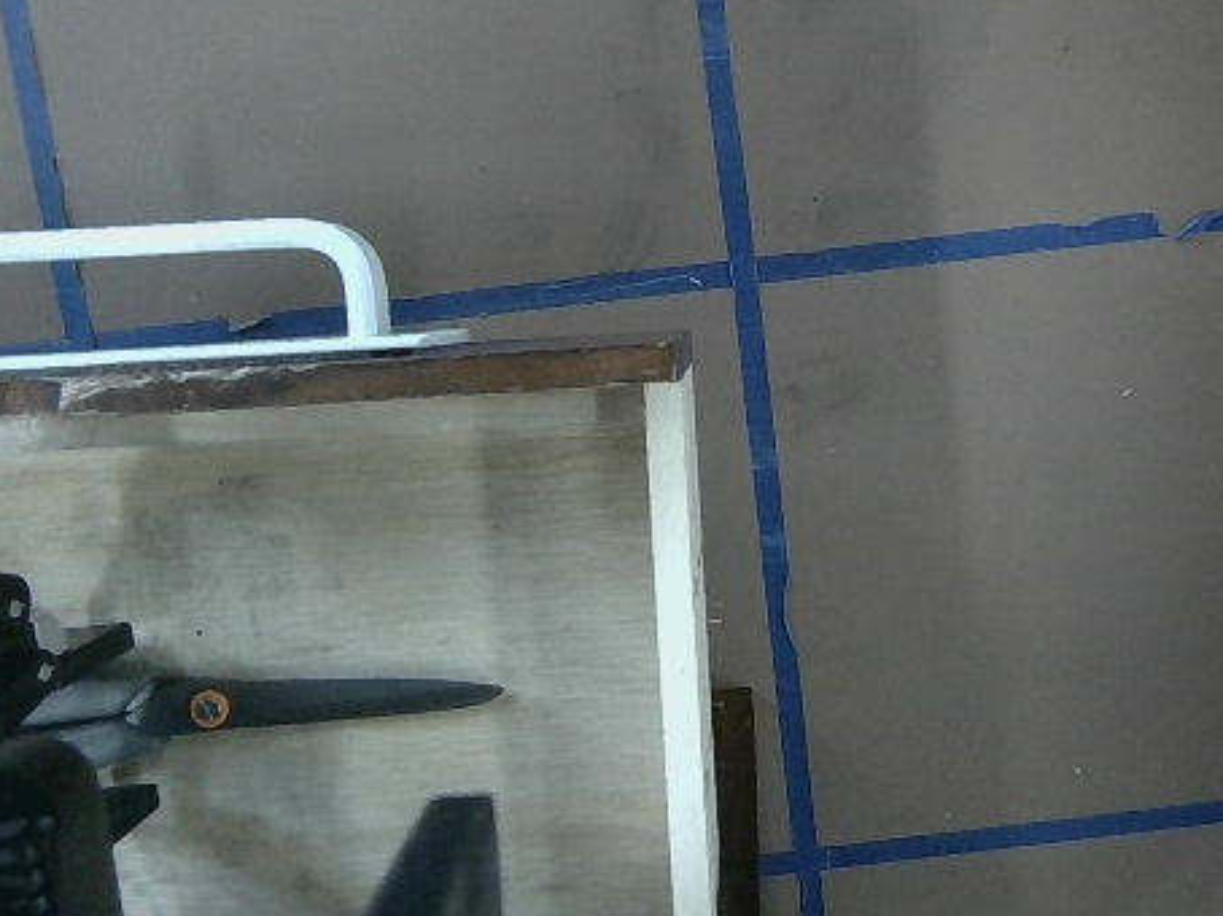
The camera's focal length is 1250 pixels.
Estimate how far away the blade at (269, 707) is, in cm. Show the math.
Actual size ≈ 9.1 cm
Endpoints: (133, 707), (464, 707)
Size in the image = 464 - 133 = 331 px
Distance from the camera = focal length · actual size / size in the image = 1250 · 9.1 / 331 = 34.4 cm
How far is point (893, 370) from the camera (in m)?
0.47
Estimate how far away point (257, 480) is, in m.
0.35
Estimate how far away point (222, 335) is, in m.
0.46
